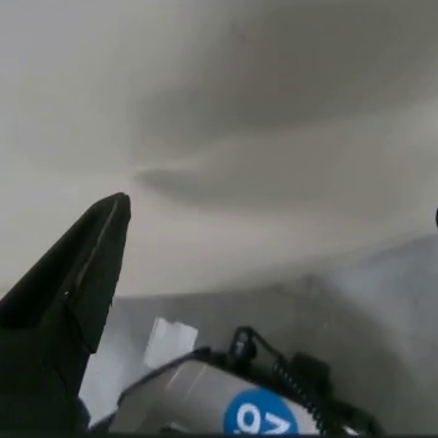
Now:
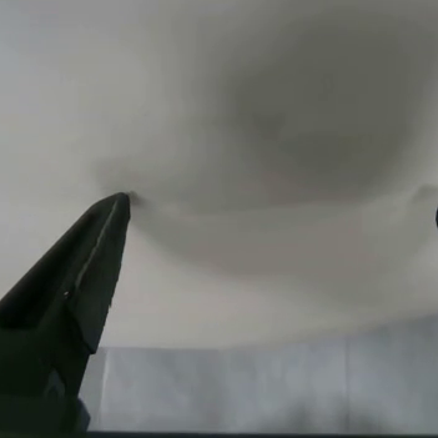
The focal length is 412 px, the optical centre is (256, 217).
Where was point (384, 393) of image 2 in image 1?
[348, 257]
